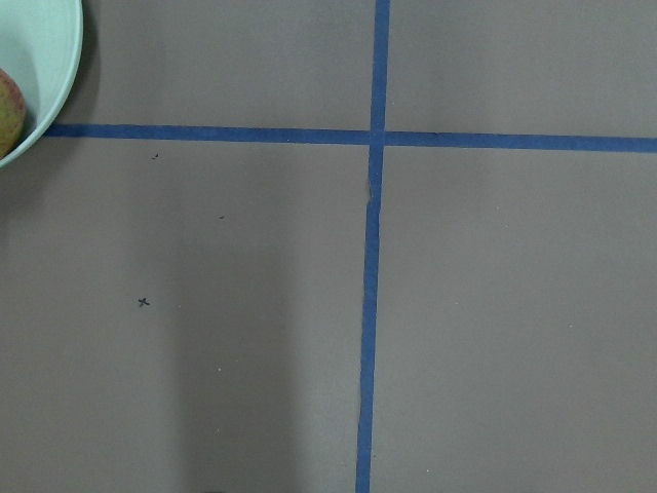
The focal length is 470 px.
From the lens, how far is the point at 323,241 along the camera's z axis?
0.344 metres

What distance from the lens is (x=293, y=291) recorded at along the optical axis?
346 millimetres

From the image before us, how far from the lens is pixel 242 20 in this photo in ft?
1.116

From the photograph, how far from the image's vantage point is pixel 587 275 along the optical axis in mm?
339

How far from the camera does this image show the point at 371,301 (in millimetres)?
345

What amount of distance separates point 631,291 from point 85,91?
420mm

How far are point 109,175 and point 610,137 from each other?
361 millimetres

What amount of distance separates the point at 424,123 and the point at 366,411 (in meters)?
0.212

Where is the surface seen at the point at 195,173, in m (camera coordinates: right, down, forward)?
(-0.098, -0.052, 0.345)

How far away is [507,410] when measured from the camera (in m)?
0.345

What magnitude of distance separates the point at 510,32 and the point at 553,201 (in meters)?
0.124

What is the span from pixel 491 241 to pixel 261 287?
16.9cm

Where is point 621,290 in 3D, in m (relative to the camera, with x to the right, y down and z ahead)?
(0.209, 0.032, 0.339)

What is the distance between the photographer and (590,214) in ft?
1.107

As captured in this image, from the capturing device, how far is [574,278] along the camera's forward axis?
0.339 meters

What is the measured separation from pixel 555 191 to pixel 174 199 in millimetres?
275

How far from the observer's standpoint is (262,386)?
350 millimetres

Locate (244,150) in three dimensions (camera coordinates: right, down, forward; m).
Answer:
(-0.062, -0.068, 0.344)
